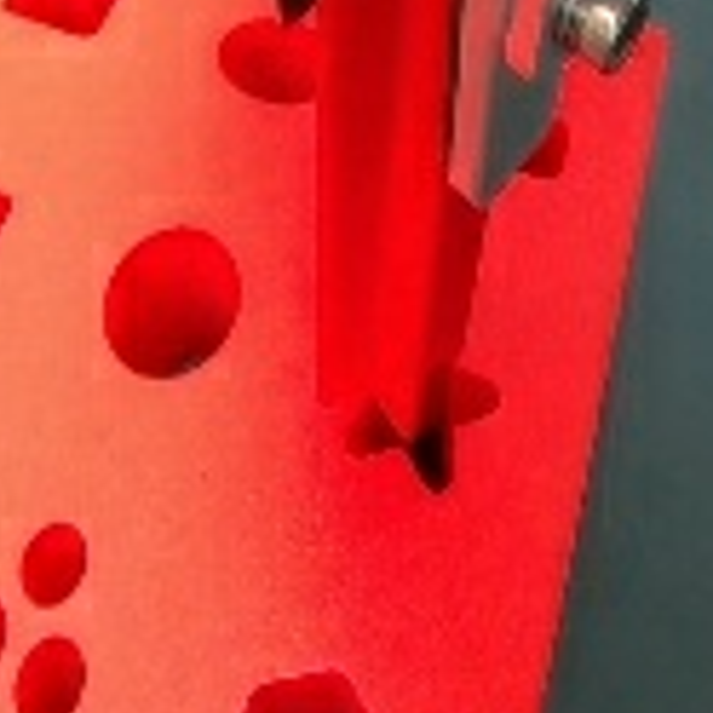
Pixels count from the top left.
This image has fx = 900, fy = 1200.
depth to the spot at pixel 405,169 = 0.143 m.
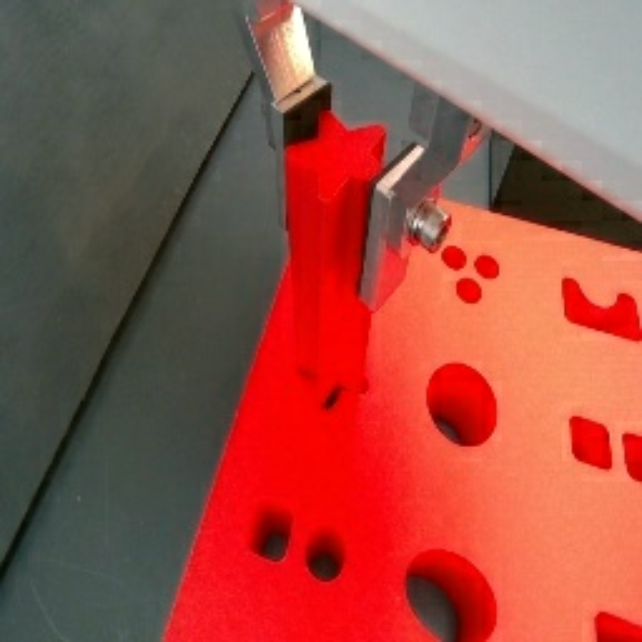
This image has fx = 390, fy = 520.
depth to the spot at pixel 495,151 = 0.337 m.
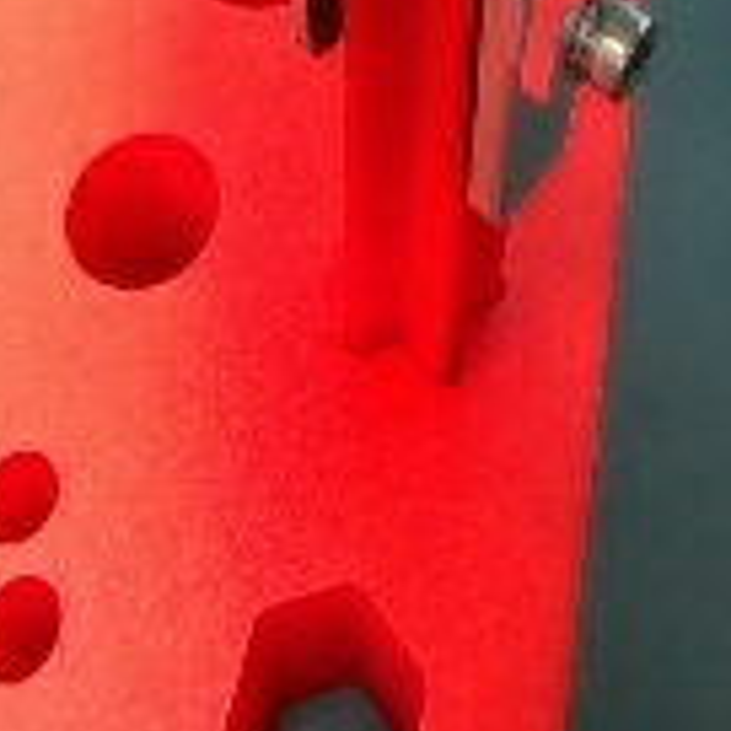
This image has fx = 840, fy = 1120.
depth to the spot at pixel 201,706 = 0.152 m.
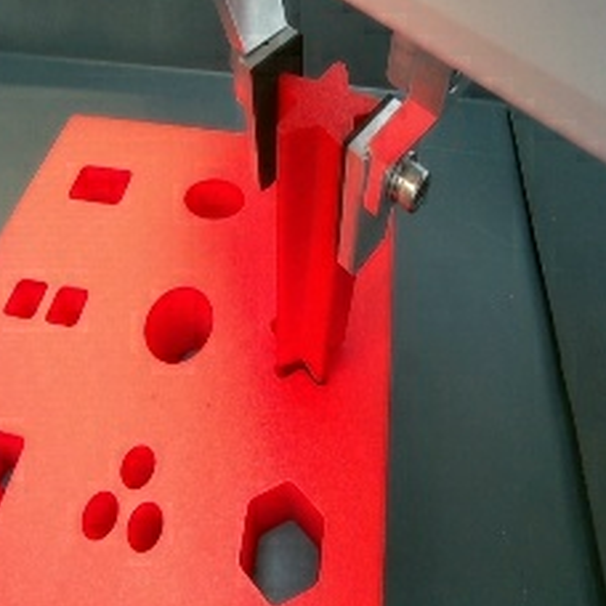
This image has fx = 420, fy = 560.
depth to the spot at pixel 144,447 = 0.185 m.
